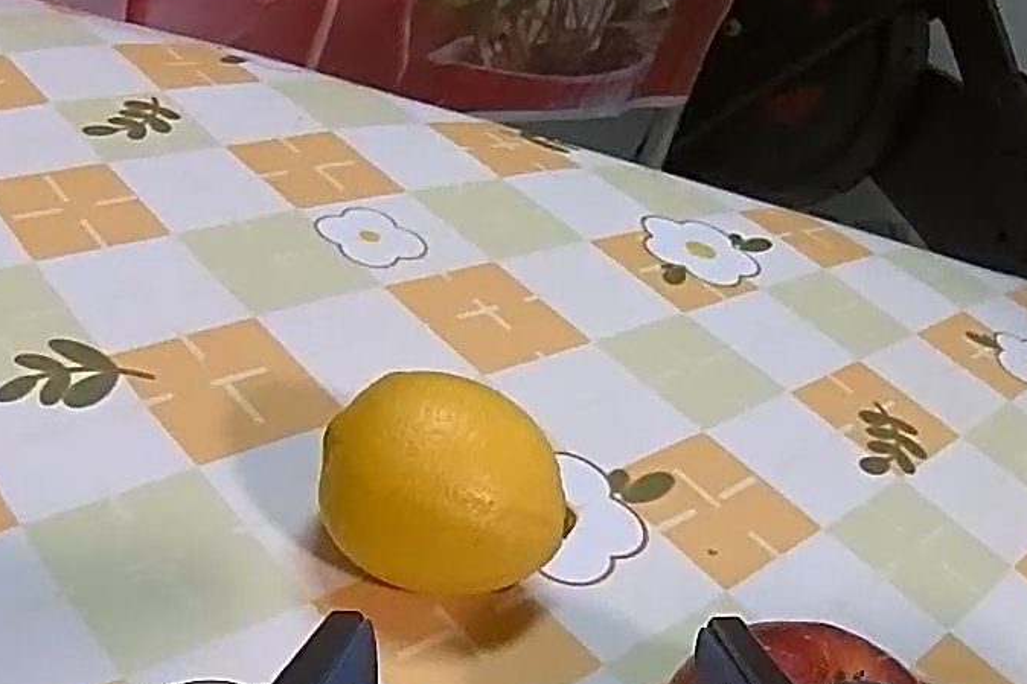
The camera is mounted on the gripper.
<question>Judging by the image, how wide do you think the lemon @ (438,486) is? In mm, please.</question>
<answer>About 61 mm.</answer>
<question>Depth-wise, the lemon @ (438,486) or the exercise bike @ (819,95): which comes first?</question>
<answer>The lemon is in front.</answer>
